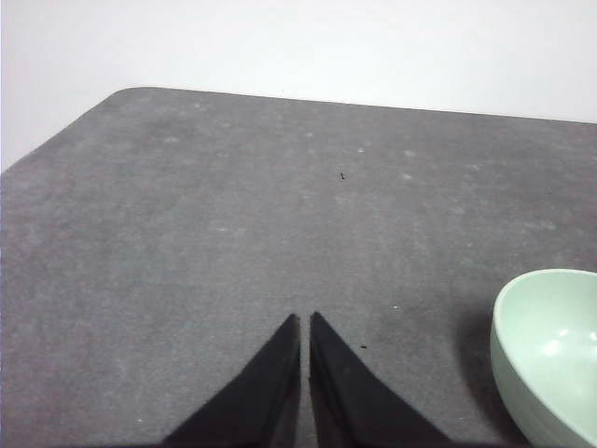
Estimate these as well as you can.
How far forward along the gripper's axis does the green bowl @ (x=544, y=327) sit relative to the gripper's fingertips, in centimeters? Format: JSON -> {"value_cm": 12.5}
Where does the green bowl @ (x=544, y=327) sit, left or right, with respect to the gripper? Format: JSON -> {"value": "right"}
